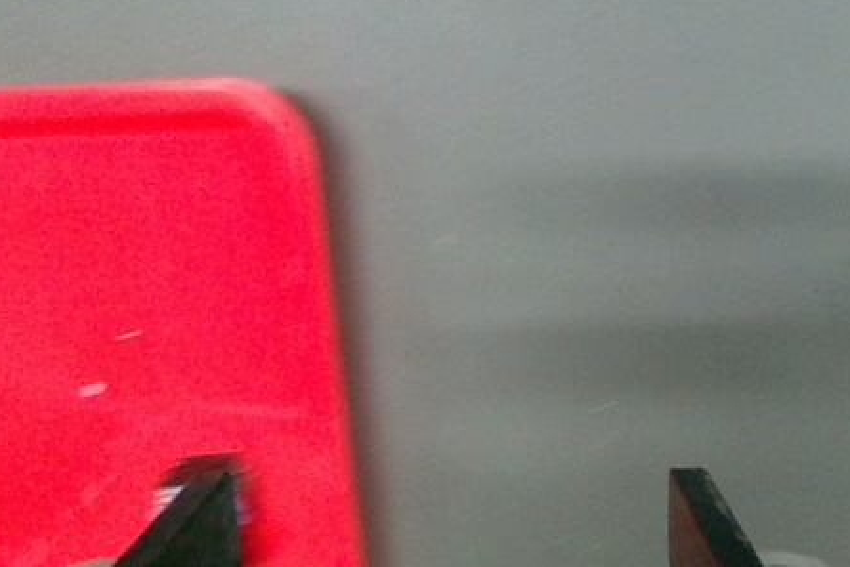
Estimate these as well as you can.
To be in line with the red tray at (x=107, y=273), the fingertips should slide 0.187 meters to the left.
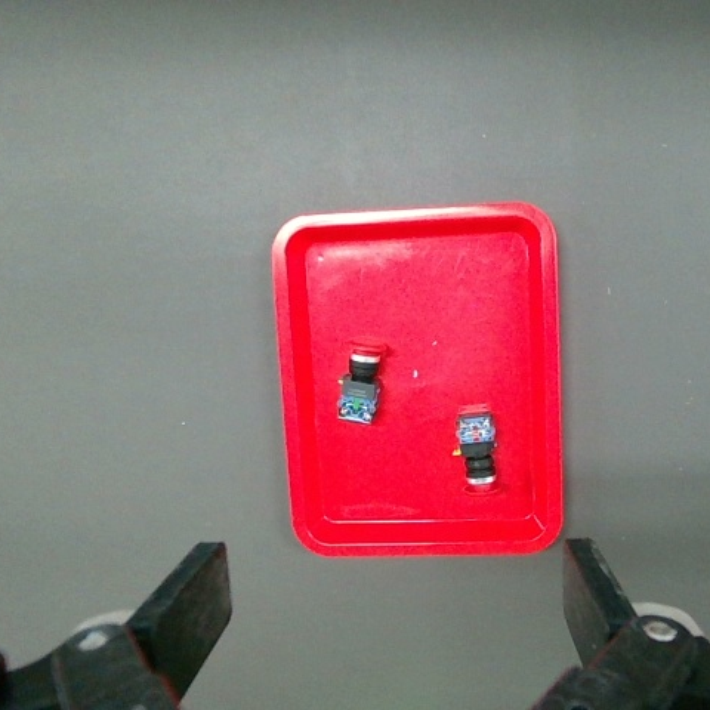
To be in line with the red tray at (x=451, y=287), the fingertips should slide 0.026 meters to the right.
